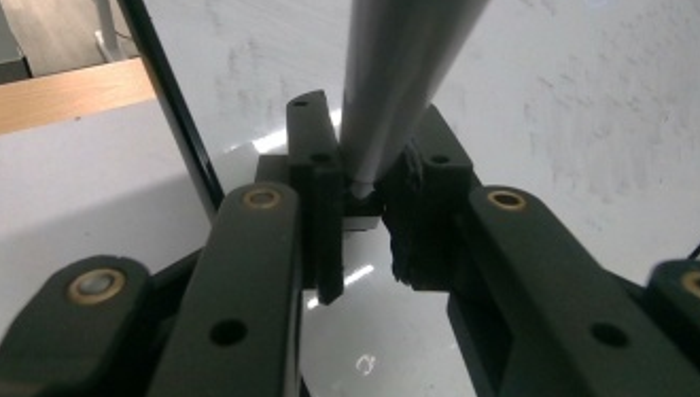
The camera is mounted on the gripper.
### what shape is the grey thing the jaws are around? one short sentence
It's a long cylinder that narrows to a small tip.

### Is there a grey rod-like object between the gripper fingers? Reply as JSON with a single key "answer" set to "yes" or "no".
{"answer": "yes"}

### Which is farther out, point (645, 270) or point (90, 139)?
point (90, 139)

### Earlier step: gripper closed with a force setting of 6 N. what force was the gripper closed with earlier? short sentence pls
The gripper was closed with a force of 6 N.

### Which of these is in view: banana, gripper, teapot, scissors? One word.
Gripper

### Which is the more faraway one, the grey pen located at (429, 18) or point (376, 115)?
point (376, 115)

